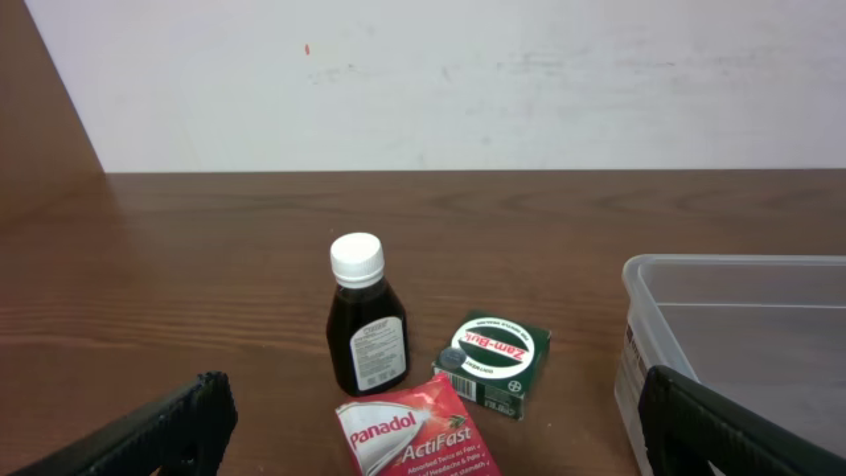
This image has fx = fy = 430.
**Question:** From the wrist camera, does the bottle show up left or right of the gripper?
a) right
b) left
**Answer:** b)

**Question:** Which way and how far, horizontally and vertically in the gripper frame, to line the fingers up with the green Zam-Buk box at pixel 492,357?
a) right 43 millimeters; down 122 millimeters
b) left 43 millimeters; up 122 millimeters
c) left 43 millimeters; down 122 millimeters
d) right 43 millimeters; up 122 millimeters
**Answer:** a)

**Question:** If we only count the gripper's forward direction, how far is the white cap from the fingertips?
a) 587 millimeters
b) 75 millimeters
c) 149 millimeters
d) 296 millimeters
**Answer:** c)

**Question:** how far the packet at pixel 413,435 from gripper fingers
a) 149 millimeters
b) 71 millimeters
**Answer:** a)

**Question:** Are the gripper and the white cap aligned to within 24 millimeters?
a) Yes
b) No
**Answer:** b)

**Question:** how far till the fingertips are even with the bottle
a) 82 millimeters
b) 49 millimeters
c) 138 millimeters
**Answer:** c)

